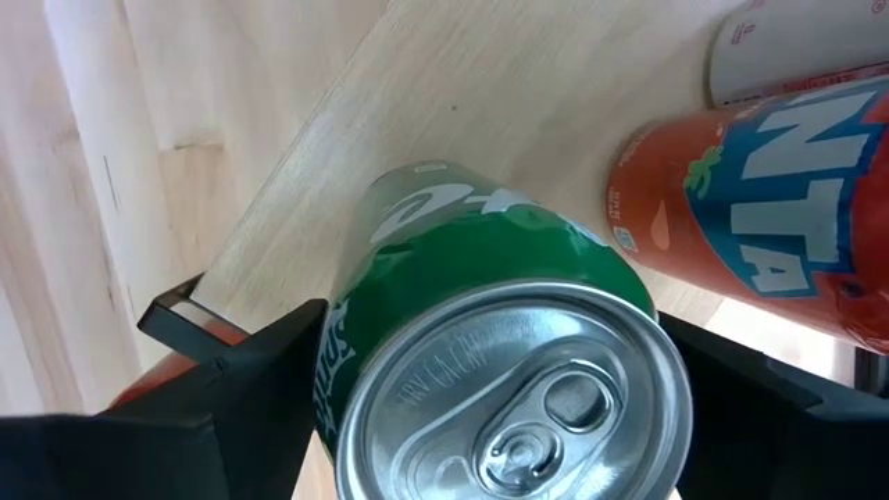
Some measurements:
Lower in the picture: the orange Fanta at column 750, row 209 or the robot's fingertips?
the robot's fingertips

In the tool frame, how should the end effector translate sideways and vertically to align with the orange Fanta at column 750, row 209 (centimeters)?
6.7 centimeters right, 2.5 centimeters up

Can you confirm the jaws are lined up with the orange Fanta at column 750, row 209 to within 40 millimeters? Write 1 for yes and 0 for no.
0

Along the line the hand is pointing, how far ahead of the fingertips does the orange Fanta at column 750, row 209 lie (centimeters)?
1.2 centimeters

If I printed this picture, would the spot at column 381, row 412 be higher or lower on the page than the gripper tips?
lower

